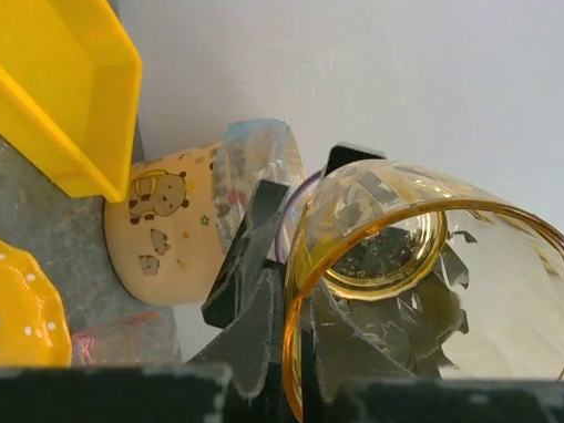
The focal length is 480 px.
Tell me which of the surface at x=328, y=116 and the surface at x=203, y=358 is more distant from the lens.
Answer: The surface at x=328, y=116.
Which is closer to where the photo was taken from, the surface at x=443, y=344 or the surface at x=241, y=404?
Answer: The surface at x=241, y=404.
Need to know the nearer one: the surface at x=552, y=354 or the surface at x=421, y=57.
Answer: The surface at x=552, y=354.
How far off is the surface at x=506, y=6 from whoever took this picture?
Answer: Around 74.5 cm.
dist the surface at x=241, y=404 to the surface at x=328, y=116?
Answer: Around 77.5 cm.
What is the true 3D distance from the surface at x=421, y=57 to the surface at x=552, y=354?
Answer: Around 70.0 cm.
